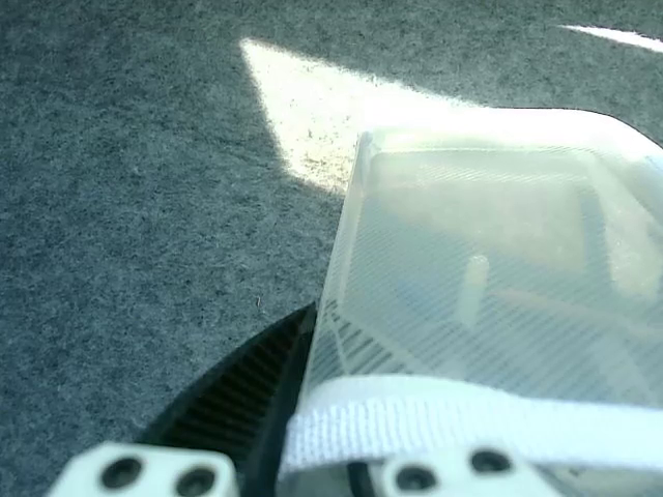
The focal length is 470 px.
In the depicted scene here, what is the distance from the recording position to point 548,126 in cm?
24.8

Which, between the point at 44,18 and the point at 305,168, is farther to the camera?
the point at 44,18

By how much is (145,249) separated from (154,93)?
9.4cm

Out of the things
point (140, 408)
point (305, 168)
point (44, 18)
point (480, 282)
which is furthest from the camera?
point (44, 18)

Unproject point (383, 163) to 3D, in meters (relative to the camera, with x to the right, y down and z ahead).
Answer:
(0.028, -0.046, 0.252)

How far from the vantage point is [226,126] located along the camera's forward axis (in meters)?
0.269

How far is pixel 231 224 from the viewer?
0.255 meters

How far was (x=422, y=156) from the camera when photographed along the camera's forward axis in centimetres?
24.6

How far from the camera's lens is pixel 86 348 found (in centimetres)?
24.2

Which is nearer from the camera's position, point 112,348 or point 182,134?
point 112,348

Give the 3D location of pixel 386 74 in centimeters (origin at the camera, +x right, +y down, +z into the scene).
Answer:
(3.2, -10.2, 27.4)

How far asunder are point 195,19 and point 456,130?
0.172 meters

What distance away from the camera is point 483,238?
218 millimetres

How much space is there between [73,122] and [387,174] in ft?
0.607

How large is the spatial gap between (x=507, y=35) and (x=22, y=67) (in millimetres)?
291

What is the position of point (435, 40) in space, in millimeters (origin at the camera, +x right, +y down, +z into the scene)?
(61, -123, 278)

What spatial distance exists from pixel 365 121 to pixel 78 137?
0.165 meters

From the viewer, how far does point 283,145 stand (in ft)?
0.871

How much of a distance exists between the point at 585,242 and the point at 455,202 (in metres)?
0.061

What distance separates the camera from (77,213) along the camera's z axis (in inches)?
10.20

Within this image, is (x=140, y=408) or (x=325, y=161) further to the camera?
(x=325, y=161)

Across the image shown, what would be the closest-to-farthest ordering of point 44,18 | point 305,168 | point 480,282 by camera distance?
point 480,282 → point 305,168 → point 44,18

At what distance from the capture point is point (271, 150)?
0.265m
